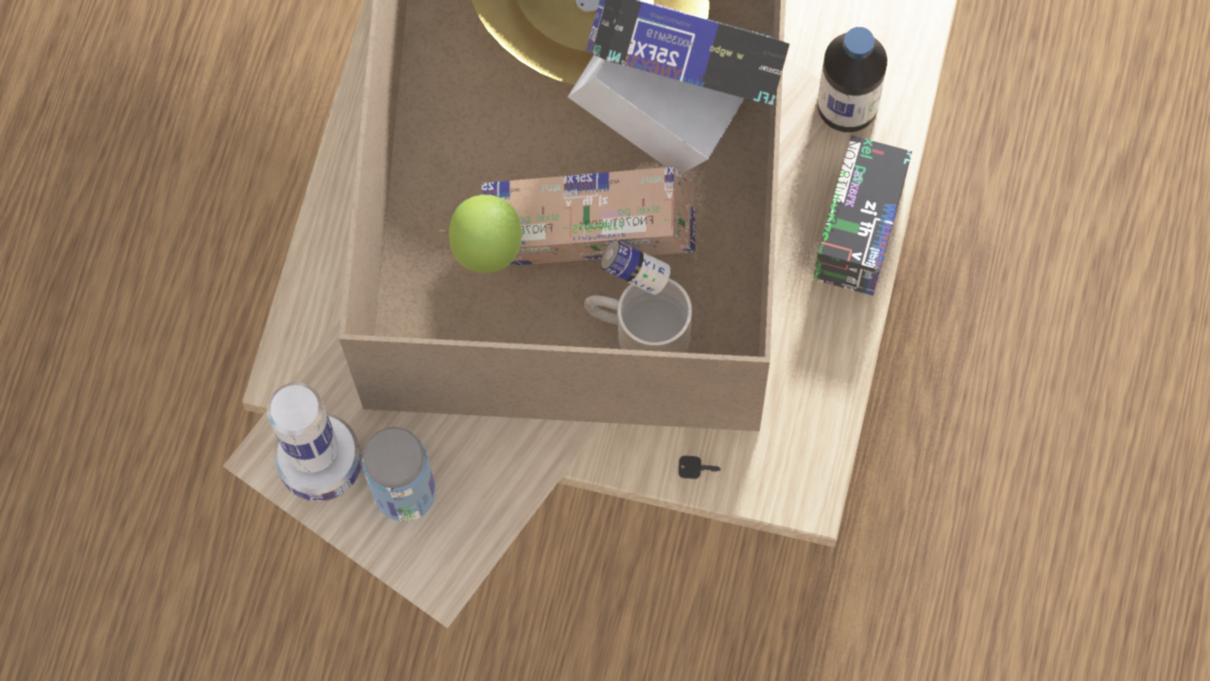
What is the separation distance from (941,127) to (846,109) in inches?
39.48

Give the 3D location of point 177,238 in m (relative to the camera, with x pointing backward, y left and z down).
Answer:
(-3.573, 0.593, -0.141)

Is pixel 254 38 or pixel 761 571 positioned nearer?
pixel 761 571

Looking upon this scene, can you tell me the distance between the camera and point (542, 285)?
2637 millimetres

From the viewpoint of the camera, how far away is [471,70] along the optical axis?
271.5cm

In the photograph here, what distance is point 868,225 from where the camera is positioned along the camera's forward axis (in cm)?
257.4

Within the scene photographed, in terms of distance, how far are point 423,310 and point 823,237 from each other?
41.4 centimetres

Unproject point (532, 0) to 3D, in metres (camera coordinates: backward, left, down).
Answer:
(-2.629, 0.074, -0.347)

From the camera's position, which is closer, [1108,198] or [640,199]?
[640,199]

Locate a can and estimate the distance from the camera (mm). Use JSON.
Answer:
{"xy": [302, 427], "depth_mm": 2418}

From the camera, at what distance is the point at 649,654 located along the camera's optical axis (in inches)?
132.87

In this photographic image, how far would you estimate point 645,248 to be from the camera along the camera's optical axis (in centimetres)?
256.3

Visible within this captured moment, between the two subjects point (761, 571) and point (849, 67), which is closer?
point (849, 67)

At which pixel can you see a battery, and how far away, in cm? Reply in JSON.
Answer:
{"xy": [635, 267], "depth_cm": 250.9}

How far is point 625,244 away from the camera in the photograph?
2.51m

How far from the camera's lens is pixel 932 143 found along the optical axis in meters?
3.60

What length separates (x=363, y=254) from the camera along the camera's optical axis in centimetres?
249.8

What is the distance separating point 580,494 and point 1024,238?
0.71 m

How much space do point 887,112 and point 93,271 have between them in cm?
133.0
